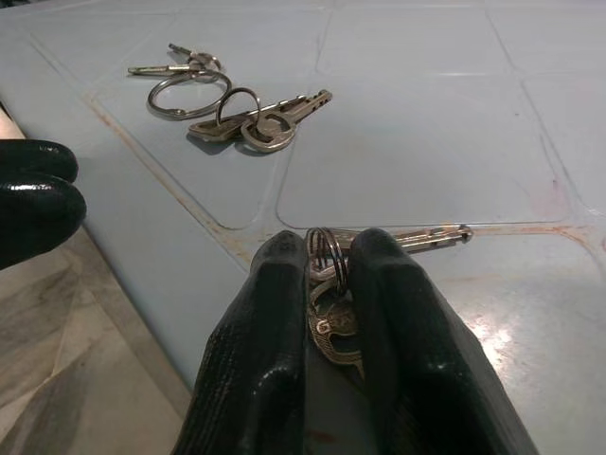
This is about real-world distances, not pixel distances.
Question: If I drew a straight line from the spot at column 171, row 18 to the spot at column 80, row 300, how long would it be? Tell me briefly.
Answer: 22.7 cm or so.

Question: How far is the spot at column 171, row 18 beyond the spot at column 80, row 300 as seen from the camera? Tell me briefly.
Answer: The spot at column 171, row 18 is 15.4 cm farther back.

Question: If I'm looking through this camera, how far away is the spot at column 193, row 123? Tell me briefly.
Answer: Roughly 16.9 cm from the viewpoint.

Question: I want to know how far the spot at column 245, row 230 is from the camera. Tell me briefly.
Answer: Its depth is about 12.3 cm.

Question: The spot at column 279, row 126 and the spot at column 492, row 228: which of them is farther from the lens? Tell me briefly.
Answer: The spot at column 279, row 126 is the farther one.

Question: How far apart, point to point, are the spot at column 193, row 123 and the spot at column 492, row 228? Tell me briefly.
Answer: The distance is about 12.7 cm.

Question: I need the actual distance from the spot at column 55, row 125 to the spot at column 245, row 230, not the on-screen one. Tell me briefly.
Answer: Estimated: 12.1 cm.

